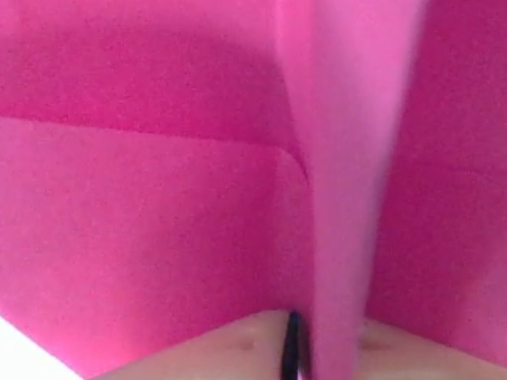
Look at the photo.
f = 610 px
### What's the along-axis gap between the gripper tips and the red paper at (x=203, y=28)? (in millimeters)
6mm.

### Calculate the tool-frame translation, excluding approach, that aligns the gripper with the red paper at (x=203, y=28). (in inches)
0.5in left, then 1.9in up.

